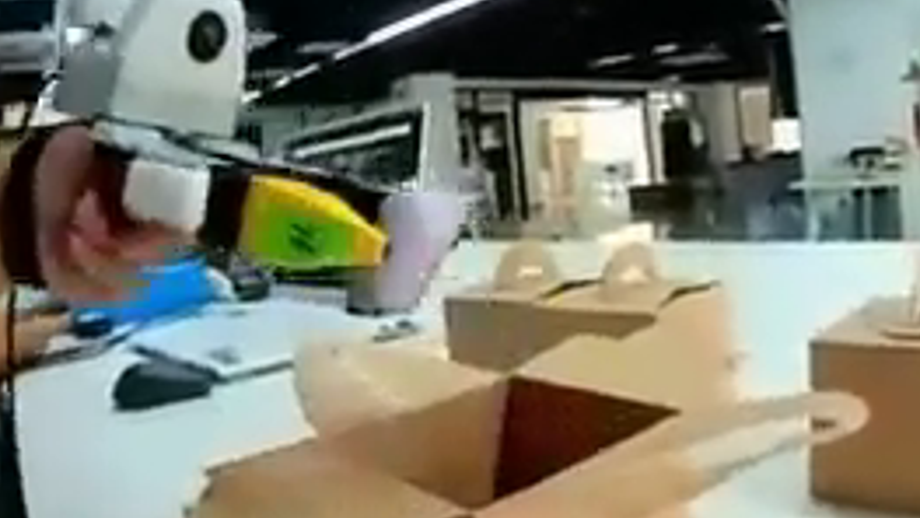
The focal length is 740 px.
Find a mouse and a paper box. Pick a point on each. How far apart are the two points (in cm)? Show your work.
Mouse: at (159, 383), depth ≈ 58.0 cm
Paper box: at (508, 320), depth ≈ 50.3 cm
Difference in the image plane ≈ 33.2 cm
Depth difference = 58.0 − 50.3 = 7.7 cm
Distance = √(difference in the image plane² + depth difference²) = √(33.2² + 7.7²) = 34.1 cm
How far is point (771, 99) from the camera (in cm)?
539.7
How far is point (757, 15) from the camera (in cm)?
538.2
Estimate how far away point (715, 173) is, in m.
5.351
